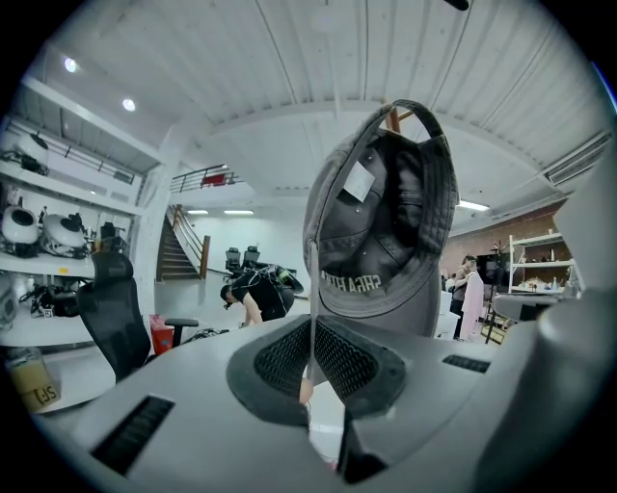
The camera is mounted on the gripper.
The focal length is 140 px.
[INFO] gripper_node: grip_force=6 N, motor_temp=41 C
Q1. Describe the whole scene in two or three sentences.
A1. A gripper holds up a grey baseball cap in a large, bright indoor space with a white ribbed ceiling. Behind it, one person is bending over and another stands further off to the right. There is an office chair and shelves of equipment on the left, with a staircase further back.

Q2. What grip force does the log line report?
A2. The log line reports a grip force of 6 N.

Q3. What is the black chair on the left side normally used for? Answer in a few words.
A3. Sitting at a desk.

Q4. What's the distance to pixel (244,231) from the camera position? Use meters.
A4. 4.55m

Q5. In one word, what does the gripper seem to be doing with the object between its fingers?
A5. Holding.

